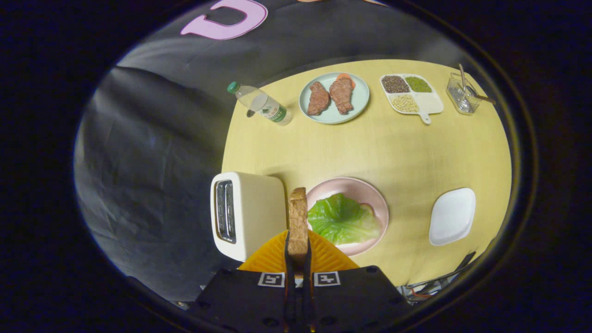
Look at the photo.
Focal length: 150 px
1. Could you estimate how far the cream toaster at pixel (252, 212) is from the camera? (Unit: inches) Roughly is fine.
11 inches or so.
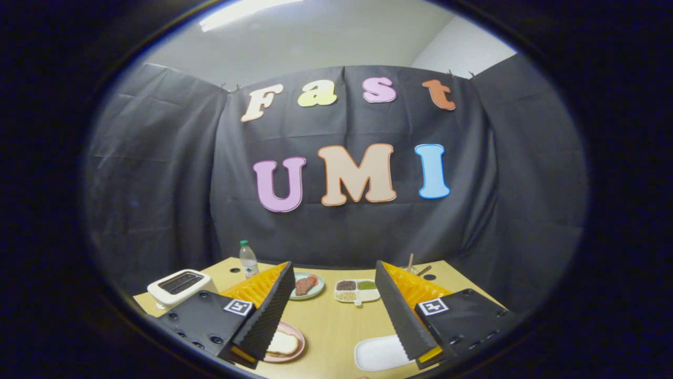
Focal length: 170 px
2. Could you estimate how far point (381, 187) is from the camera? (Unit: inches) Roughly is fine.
32 inches or so.
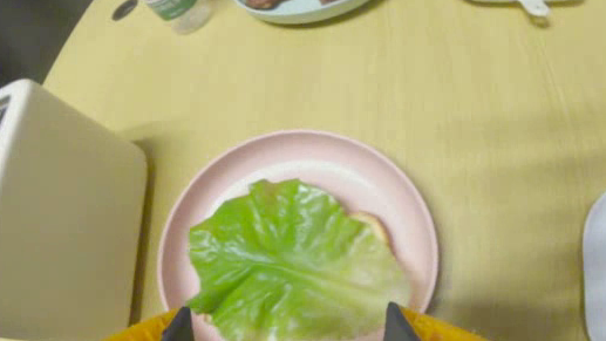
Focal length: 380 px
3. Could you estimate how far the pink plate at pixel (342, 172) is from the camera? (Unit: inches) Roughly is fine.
11 inches or so.
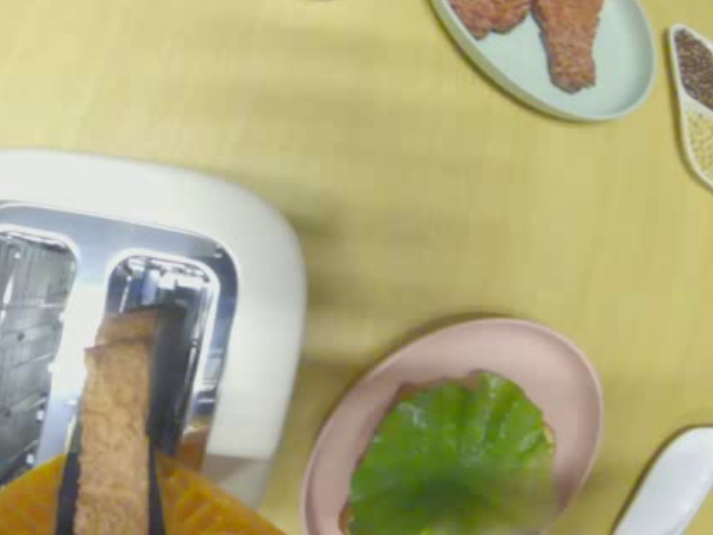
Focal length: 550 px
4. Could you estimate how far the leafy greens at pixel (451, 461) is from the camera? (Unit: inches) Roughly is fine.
12 inches or so.
